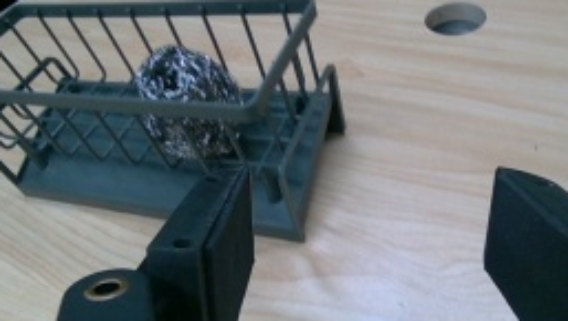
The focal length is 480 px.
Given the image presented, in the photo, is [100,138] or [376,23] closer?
[100,138]

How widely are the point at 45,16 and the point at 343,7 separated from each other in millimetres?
243

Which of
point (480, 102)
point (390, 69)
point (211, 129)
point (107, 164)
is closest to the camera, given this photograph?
point (211, 129)

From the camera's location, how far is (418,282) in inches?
9.61

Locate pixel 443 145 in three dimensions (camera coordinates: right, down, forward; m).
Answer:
(0.103, -0.010, 0.304)

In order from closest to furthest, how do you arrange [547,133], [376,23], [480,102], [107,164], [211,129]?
[211,129] < [547,133] < [480,102] < [107,164] < [376,23]

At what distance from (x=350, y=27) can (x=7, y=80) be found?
0.345 m

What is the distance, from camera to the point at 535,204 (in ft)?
0.268

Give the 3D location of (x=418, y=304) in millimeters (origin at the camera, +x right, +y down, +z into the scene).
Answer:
(69, 73, 236)

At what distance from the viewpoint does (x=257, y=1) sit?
10.93 inches

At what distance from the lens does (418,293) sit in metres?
0.240

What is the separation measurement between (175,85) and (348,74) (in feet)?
0.563

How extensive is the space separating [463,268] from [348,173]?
0.316 ft

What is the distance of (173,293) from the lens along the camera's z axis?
7.3cm

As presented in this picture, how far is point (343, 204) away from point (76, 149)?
20.0cm

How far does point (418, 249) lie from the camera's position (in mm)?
257

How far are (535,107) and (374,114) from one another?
108 millimetres

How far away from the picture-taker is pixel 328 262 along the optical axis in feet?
0.877

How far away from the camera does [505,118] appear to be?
30.5 cm

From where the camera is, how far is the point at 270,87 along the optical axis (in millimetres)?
224

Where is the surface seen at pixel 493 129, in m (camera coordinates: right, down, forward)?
(0.136, -0.020, 0.301)

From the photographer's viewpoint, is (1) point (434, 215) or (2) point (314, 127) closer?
(1) point (434, 215)

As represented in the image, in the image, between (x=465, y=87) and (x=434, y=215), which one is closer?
(x=434, y=215)
